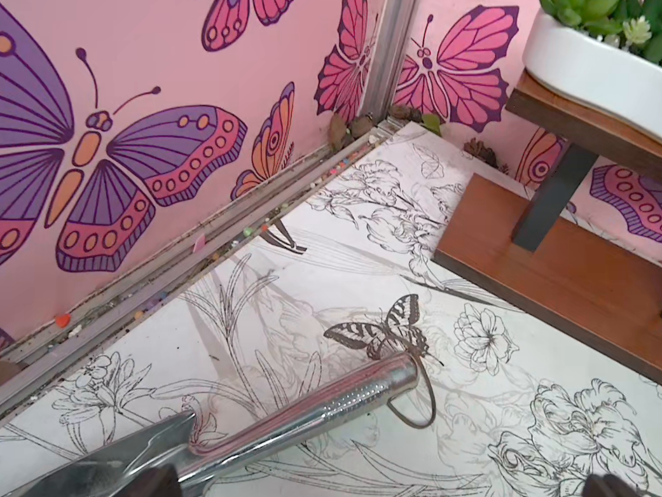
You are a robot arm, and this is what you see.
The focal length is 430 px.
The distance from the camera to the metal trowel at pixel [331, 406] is 247 mm.
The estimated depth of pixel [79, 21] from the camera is 245 mm.
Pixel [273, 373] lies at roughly 282 mm from the camera.
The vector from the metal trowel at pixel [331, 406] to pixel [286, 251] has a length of 141 mm.
